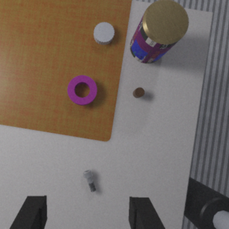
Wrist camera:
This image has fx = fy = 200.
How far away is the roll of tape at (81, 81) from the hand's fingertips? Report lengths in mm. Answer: Approx. 280 mm
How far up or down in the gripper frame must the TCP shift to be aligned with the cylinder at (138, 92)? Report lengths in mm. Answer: Up by 82 mm
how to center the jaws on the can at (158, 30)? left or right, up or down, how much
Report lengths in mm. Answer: Right by 111 mm; up by 182 mm
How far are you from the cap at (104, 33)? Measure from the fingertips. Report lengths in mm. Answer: Approx. 349 mm
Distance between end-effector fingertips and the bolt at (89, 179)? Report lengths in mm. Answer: Approx. 244 mm
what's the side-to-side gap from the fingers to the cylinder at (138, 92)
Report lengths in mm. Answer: Right by 101 mm
